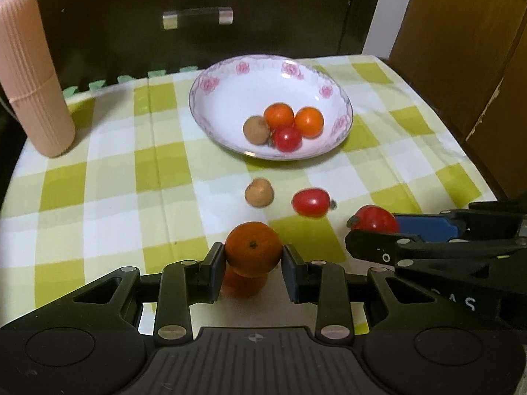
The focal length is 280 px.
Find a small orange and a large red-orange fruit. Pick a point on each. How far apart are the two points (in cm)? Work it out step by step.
Small orange: pixel (308, 119), depth ~ 27.7 cm
Large red-orange fruit: pixel (252, 246), depth ~ 14.0 cm
Difference in the image plane ~ 11.5 cm
Depth difference = 27.7 - 14.0 = 13.7 cm
Distance = sqrt(difference in the image plane**2 + depth difference**2) = sqrt(11.5**2 + 13.7**2) = 17.9 cm
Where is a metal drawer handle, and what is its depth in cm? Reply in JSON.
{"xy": [174, 19], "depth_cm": 28.8}
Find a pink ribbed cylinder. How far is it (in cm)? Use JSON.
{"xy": [39, 99], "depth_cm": 19.3}
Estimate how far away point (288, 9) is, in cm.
32.9
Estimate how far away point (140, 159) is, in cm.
26.8
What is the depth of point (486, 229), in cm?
12.4
